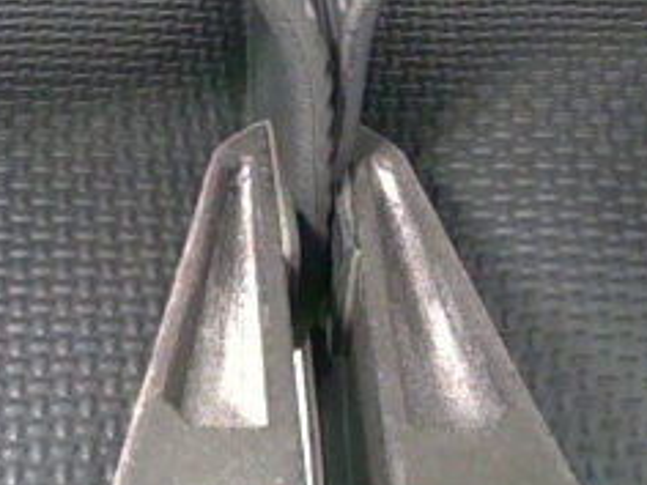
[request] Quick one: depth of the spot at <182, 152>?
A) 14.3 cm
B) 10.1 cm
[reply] A
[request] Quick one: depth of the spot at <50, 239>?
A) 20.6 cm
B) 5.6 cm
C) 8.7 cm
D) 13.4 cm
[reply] D
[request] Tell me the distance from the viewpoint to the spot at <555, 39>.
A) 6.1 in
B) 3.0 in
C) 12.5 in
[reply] A
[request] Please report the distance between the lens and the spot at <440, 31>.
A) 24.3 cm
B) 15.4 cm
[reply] B
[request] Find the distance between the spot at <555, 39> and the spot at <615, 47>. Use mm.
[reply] 11 mm
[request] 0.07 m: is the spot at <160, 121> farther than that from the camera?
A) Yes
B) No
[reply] A
